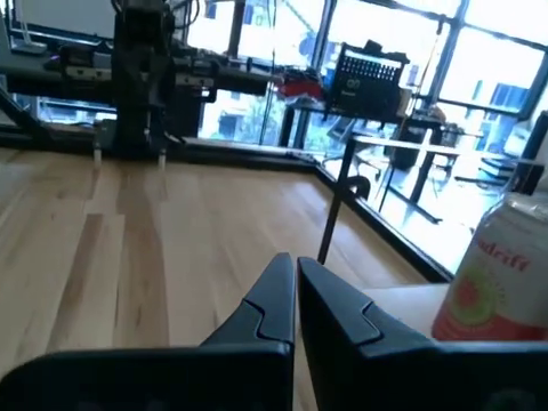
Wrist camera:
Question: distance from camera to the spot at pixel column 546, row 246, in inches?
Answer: 8.3 in

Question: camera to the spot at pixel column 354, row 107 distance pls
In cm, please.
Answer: 248.5 cm

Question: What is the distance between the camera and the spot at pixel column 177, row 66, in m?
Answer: 0.461 m

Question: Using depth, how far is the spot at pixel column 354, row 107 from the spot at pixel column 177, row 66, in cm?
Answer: 218.1 cm

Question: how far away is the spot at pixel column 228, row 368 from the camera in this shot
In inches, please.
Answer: 1.3 in

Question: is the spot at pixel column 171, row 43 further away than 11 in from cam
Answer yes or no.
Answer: yes

